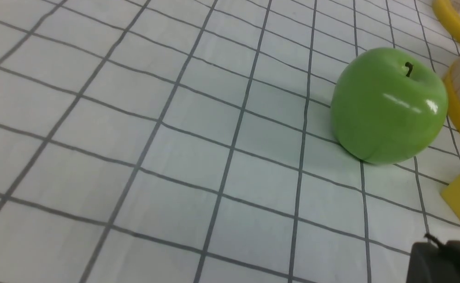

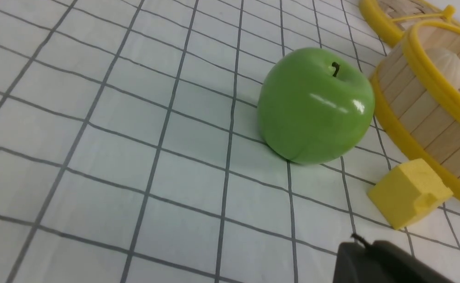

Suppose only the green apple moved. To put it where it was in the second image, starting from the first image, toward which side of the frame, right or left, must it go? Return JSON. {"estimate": "left"}
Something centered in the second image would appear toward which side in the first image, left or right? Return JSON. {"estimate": "right"}
